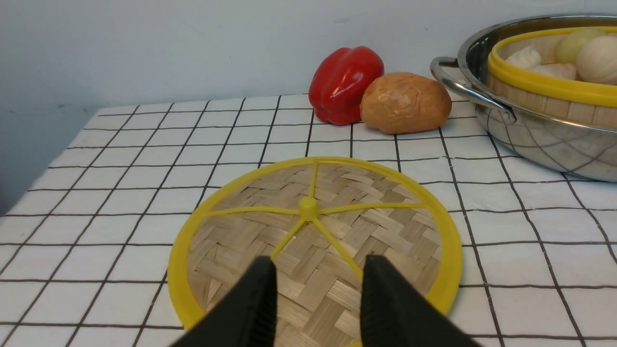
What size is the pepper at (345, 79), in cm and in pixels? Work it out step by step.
True span ≈ 9.0 cm
Endpoints: (325, 121), (363, 46)
Apparent span = √((363 − 325)² + (121 − 46)²) = 84 px
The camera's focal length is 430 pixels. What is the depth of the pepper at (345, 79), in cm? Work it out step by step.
Distance = focal length × true span ÷ apparent span = 430 × 9.0 ÷ 84 = 46.1 cm
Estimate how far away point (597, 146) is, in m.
0.340
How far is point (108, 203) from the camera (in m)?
0.405
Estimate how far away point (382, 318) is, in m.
0.094
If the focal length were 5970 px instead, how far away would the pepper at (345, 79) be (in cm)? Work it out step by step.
Distance = focal length × true span ÷ apparent span = 5970 × 9.0 ÷ 84 = 639.6 cm
